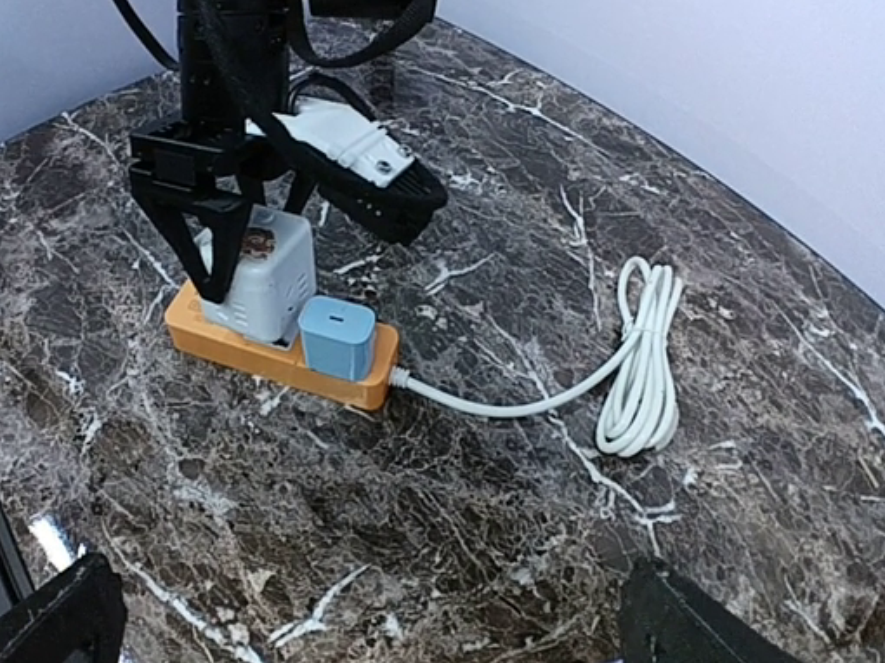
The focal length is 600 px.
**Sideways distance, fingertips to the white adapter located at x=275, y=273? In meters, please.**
Left by 0.054 meters

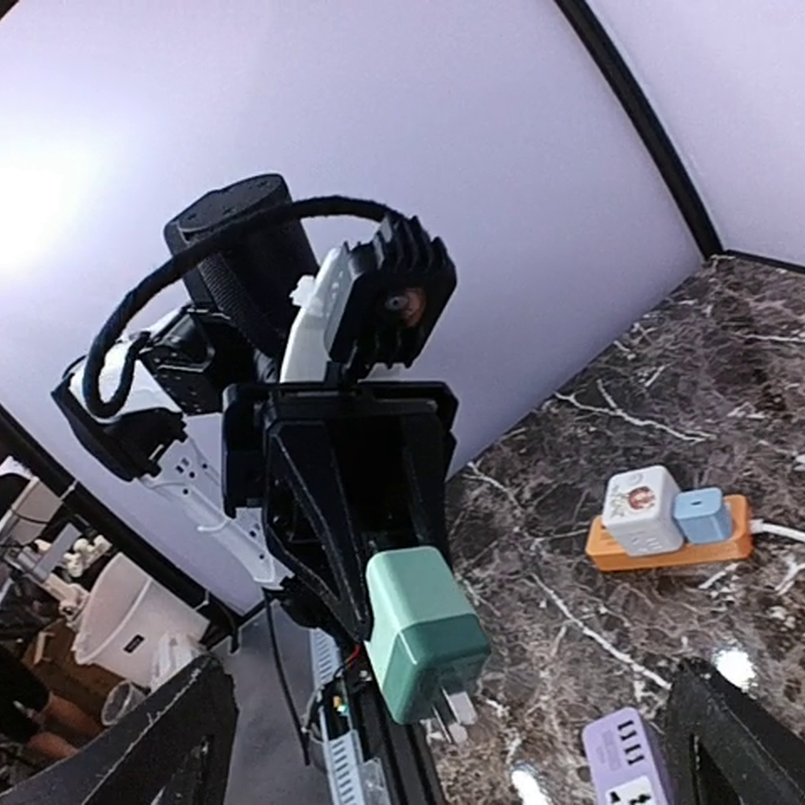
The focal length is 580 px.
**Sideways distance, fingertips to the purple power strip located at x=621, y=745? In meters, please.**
Right by 0.126 meters

